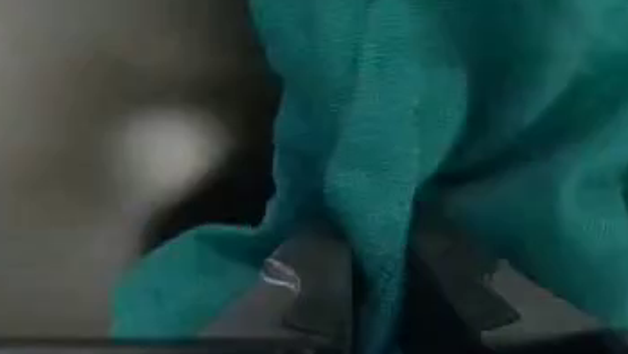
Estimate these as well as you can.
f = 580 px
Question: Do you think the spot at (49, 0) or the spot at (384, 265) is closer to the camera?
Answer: spot at (384, 265)

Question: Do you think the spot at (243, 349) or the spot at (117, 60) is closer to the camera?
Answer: spot at (243, 349)

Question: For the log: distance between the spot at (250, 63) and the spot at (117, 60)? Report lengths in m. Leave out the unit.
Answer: 0.030

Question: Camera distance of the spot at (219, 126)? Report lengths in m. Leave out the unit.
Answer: 0.137

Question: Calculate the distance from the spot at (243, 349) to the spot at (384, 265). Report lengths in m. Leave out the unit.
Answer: 0.055

